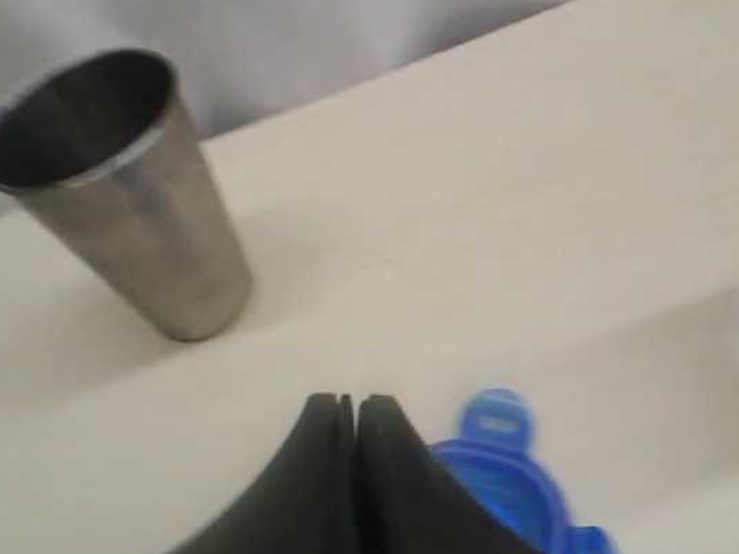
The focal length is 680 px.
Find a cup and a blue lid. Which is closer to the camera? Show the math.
Cup: at (93, 148), depth ≈ 34.3 cm
Blue lid: at (490, 461), depth ≈ 30.4 cm
Depths: 30.4 < 34.3
Closer to the camera: blue lid
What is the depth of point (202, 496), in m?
0.331
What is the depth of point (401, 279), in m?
0.376
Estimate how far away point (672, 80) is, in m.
0.413
